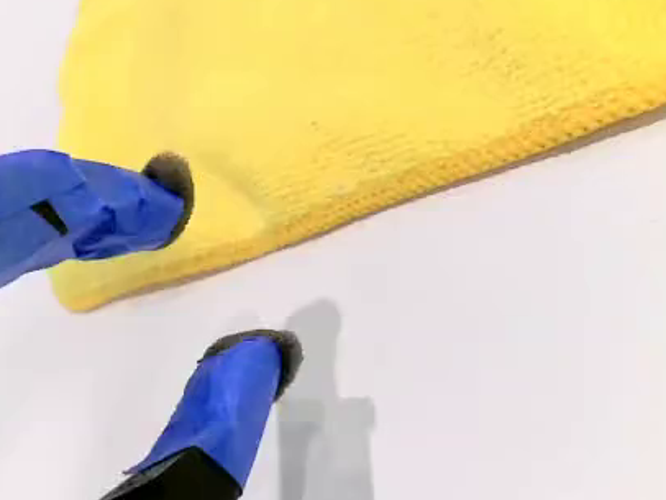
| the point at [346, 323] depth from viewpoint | 174 millimeters |
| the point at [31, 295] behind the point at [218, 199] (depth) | 86 millimeters |
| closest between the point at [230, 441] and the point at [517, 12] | The point at [230, 441] |
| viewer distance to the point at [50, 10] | 426 millimeters |
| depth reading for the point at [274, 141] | 210 millimeters |
